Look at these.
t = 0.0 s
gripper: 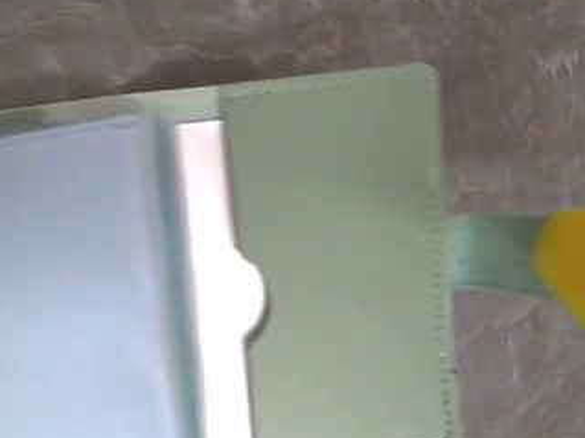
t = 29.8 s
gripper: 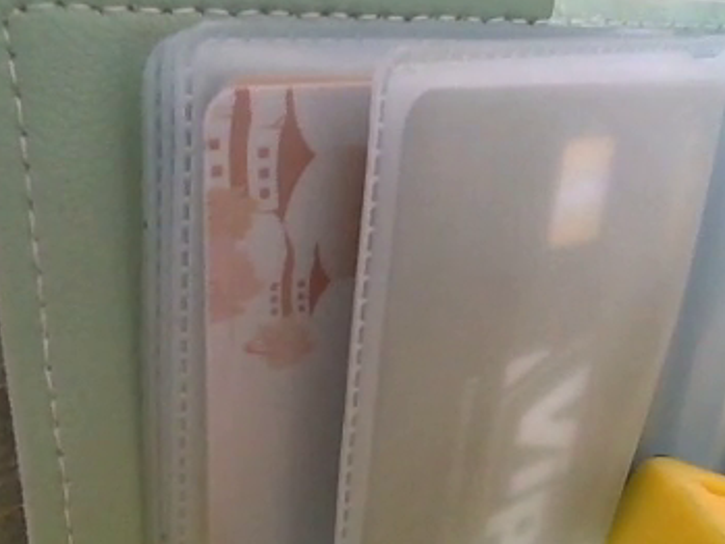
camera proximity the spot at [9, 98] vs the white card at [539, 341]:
spot at [9, 98]
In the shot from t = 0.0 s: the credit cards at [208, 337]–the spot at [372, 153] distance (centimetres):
6
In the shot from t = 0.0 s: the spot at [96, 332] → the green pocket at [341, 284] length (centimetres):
7
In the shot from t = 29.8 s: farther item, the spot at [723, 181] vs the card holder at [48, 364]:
spot at [723, 181]
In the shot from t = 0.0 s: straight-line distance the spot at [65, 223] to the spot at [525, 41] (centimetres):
20
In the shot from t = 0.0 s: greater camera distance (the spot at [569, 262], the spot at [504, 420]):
spot at [504, 420]
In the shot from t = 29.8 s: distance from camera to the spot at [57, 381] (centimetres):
8
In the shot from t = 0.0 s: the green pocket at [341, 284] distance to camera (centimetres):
20
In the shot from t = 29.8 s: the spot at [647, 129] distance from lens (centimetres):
10
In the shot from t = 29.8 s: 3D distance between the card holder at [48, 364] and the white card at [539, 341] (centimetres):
5
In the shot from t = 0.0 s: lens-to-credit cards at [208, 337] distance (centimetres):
18
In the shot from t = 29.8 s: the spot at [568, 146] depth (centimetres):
9
